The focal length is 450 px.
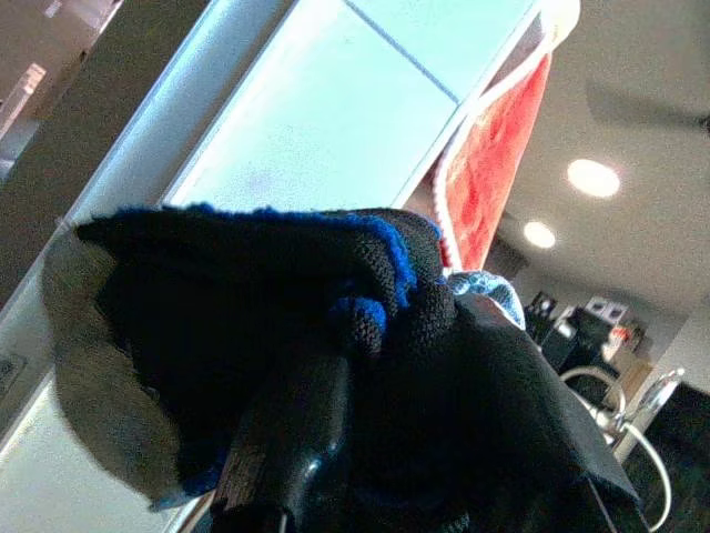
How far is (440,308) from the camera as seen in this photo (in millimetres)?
79

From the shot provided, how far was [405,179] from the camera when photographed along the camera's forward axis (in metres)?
0.351

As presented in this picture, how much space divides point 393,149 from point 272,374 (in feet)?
0.970

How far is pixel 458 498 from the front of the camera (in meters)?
0.074

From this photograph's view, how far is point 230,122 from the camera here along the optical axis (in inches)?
12.04

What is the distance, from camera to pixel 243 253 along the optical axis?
89 mm

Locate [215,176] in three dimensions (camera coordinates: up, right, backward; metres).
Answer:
(0.062, -0.099, -0.313)

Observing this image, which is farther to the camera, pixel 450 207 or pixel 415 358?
pixel 450 207

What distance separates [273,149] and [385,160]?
0.084 metres

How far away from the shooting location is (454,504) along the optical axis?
2.91 inches

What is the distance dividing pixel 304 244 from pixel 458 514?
0.051 meters

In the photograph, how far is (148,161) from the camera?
0.299 m

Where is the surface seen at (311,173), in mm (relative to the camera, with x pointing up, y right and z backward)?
(67, -35, -335)

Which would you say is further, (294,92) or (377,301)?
(294,92)

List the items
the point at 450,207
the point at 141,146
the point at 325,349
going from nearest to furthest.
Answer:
the point at 325,349 < the point at 141,146 < the point at 450,207

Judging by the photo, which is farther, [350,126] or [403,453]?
[350,126]

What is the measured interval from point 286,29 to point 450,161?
0.156m

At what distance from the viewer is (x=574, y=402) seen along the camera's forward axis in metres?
0.065

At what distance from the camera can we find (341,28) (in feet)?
1.023

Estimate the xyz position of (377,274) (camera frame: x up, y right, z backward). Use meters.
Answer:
(-0.002, 0.003, -0.074)

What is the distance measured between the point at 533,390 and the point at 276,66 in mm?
297

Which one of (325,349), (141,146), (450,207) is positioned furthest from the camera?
(450,207)

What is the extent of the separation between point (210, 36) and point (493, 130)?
232mm
